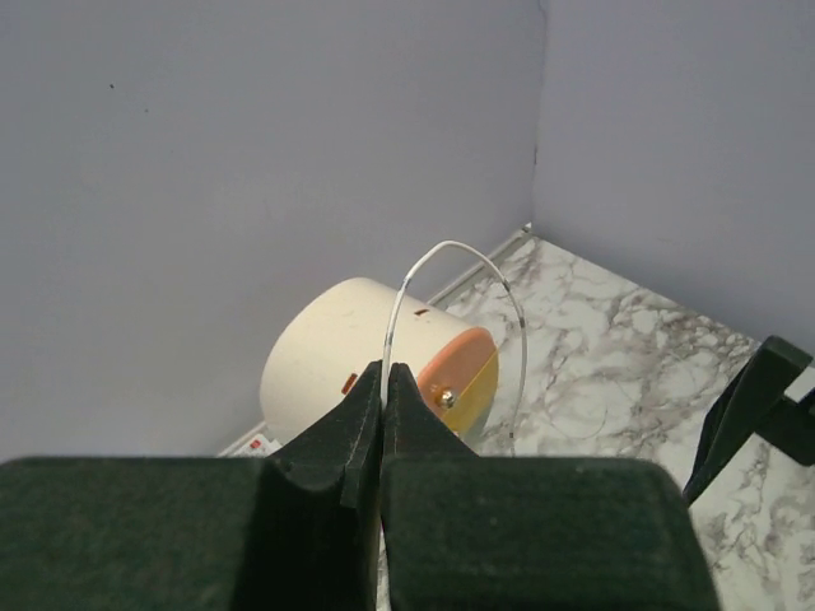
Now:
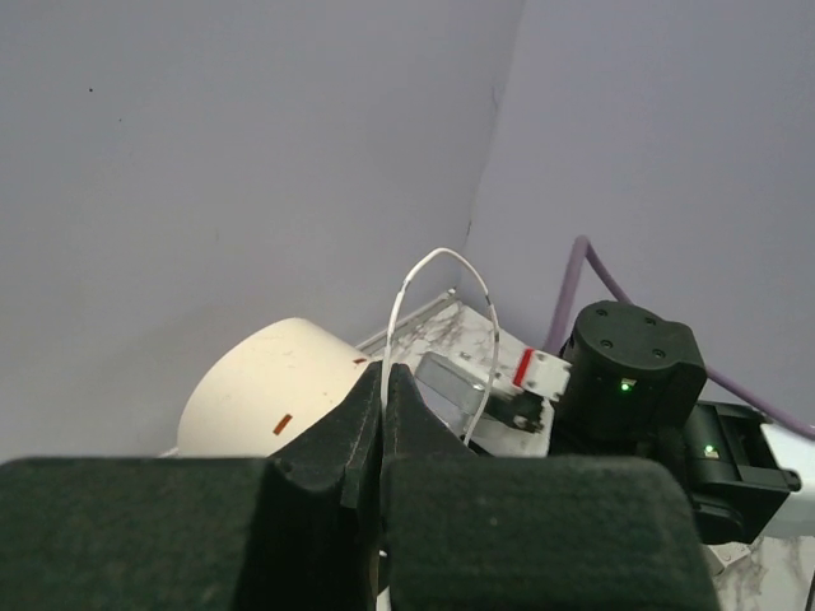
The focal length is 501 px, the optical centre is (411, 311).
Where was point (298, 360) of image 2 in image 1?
[359, 319]
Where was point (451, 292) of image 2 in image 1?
[527, 227]
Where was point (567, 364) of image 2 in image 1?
moved
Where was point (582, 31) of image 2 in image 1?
out of view
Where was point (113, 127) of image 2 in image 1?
[144, 117]
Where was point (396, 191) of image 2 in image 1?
[446, 130]
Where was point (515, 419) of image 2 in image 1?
moved
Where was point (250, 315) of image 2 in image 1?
[316, 280]
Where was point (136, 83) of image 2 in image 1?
[154, 68]
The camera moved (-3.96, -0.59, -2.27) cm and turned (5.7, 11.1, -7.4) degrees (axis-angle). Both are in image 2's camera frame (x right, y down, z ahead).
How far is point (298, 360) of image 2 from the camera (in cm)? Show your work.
In image 1: (359, 319)
Lens distortion: small
With the camera's turn undone = (359, 319) rotated by (-5.7, -11.1, 7.4) degrees = (253, 357)
Parallax in x = 253 - 298 = -45 px
Pixels from centre = 253 - 411 = -158 px
Depth = (focal length × move right - pixels from centre × move ahead) / parallax = (501 × (-3.96) - (-158) × (-2.27)) / (-45) = (-1983.96 - 358.66) / (-45) = -2342.62 / (-45) = 52.1 cm
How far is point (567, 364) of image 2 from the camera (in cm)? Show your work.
In image 1: it moved, so can't triangulate
Depth ≈ 27.3 cm
